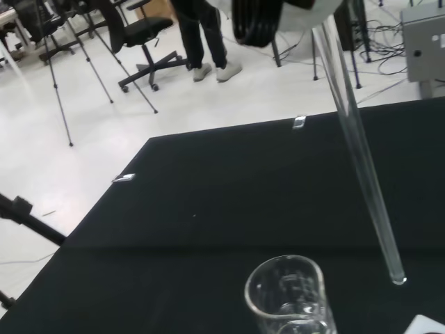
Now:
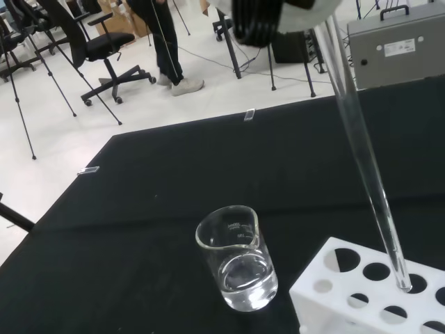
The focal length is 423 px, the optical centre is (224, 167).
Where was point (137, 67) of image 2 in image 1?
[174, 53]
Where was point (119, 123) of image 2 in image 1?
[155, 111]
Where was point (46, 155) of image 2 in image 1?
[84, 142]
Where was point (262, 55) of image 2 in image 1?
[305, 41]
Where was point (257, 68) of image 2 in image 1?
[298, 56]
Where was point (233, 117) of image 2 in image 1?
[280, 123]
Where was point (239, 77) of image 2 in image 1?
[279, 65]
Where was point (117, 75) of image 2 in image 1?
[154, 61]
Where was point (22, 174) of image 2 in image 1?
[60, 160]
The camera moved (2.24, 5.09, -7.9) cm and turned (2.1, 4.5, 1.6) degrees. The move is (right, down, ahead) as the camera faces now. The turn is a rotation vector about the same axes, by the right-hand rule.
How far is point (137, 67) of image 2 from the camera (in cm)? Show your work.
In image 1: (174, 53)
Lens distortion: small
Corrected for the turn = (174, 53) rotated by (-2.1, -4.5, -1.6) degrees = (138, 70)
Disparity in y = 70 - 67 = 3 px, too small to triangulate
Depth ≈ 400.6 cm
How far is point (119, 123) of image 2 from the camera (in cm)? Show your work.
In image 1: (155, 111)
Lens distortion: small
Corrected for the turn = (155, 111) rotated by (-2.1, -4.5, -1.6) degrees = (119, 128)
Disparity in y = 128 - 123 = 5 px, too small to triangulate
Depth ≈ 324.6 cm
